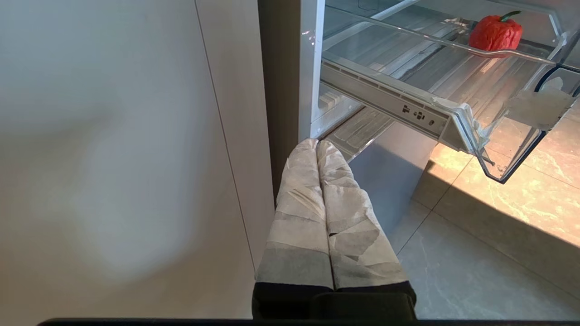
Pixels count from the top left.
<question>From the camera, how far is pixel x=546, y=156 (metres)?</question>
<answer>Pixel x=546, y=156 is at a depth of 1.477 m.</answer>
<question>From the camera, how far is pixel x=556, y=245 (metres)?</question>
<answer>Pixel x=556, y=245 is at a depth of 1.170 m.</answer>
<question>From the camera, how far is pixel x=67, y=44 (metres)?</question>
<answer>Pixel x=67, y=44 is at a depth of 0.175 m.</answer>
<question>From the camera, how far is pixel x=289, y=81 (metres)?</question>
<answer>Pixel x=289, y=81 is at a depth of 0.344 m.</answer>
<question>From the camera, how far is pixel x=151, y=130 (metres)?</question>
<answer>Pixel x=151, y=130 is at a depth of 0.242 m.</answer>
<question>From the camera, how far is pixel x=529, y=237 (metres)?</question>
<answer>Pixel x=529, y=237 is at a depth of 1.191 m.</answer>
